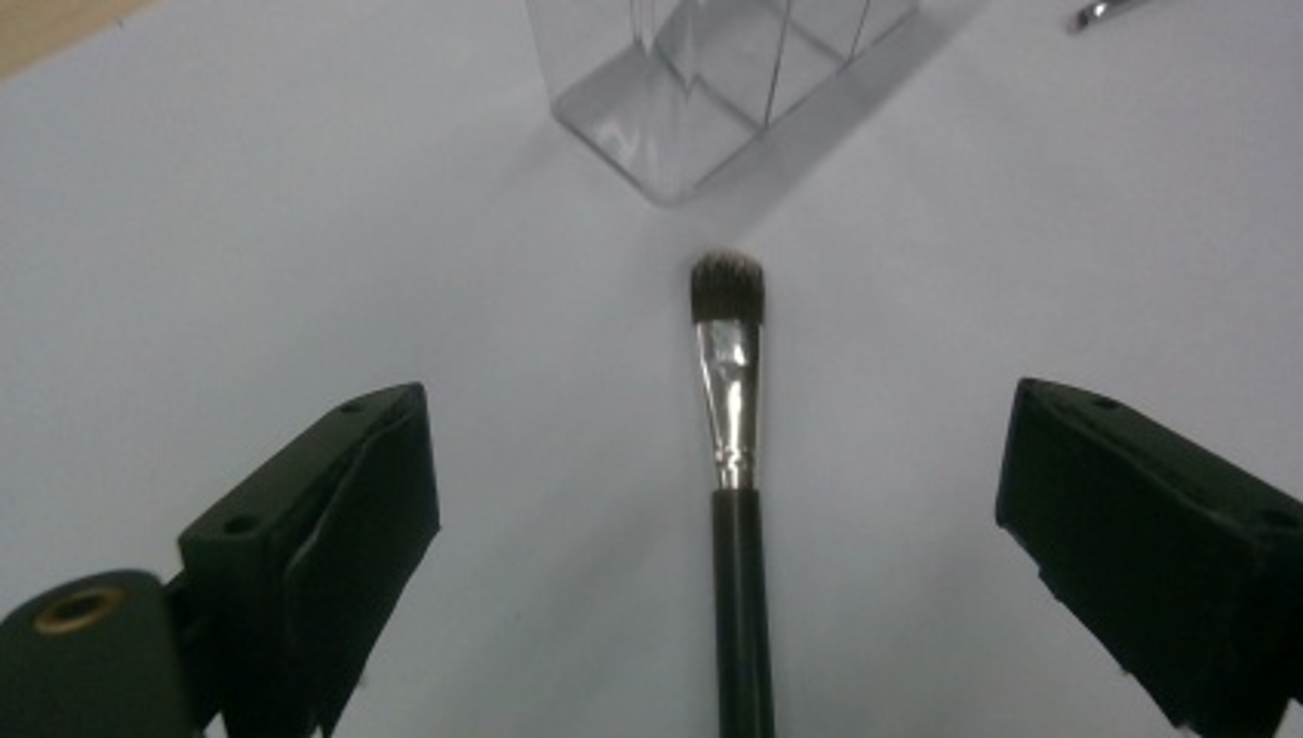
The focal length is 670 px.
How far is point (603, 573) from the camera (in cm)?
16.3
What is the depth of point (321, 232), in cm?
20.2
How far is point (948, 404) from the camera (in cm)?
17.8
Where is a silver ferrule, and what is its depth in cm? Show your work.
Location: (726, 336)
Edge pixels: (729, 321), (729, 487)
Size in pixels = 487 - 321 = 166 px
True size ~ 4.4 cm
Depth = focal length * true size / size in pixels = 670 * 4.4 / 166 = 17.8 cm
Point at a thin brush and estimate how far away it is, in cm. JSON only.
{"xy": [726, 275], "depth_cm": 18.2}
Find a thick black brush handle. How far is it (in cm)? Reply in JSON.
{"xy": [736, 502], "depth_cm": 16.0}
